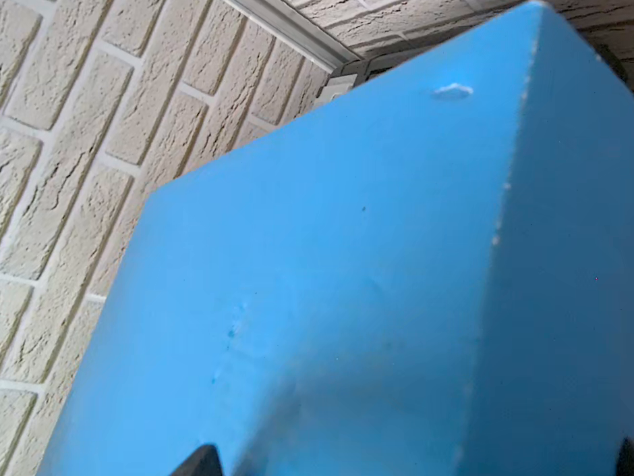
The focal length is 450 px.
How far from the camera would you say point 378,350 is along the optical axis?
8.6cm

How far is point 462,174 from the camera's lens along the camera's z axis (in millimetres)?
87

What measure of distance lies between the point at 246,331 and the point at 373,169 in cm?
5.2

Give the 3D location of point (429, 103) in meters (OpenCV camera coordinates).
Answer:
(0.027, -0.030, 0.103)

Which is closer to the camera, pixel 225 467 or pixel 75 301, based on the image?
pixel 225 467

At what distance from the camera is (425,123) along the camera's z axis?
0.333ft

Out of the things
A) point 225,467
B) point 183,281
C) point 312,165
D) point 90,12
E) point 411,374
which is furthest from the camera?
point 90,12

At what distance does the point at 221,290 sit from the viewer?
0.151 meters

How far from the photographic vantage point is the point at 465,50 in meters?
0.096

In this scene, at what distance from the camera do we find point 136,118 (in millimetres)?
652

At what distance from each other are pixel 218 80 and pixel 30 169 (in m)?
0.238

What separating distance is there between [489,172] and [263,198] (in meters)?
0.089

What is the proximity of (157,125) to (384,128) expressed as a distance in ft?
1.968

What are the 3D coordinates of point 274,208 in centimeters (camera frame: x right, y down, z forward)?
(-1.1, -0.9, 14.7)

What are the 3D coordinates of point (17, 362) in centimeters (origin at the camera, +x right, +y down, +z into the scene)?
(-34.3, 13.7, 65.6)

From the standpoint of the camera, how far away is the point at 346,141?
0.128 m

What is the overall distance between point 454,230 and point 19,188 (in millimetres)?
648

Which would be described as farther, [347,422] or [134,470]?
[134,470]

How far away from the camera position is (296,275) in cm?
11.7

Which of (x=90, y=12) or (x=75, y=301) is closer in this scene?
(x=90, y=12)

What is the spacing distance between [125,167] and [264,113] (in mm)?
194

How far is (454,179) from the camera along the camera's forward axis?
8.9cm

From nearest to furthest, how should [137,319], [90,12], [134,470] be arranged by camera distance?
[134,470] → [137,319] → [90,12]
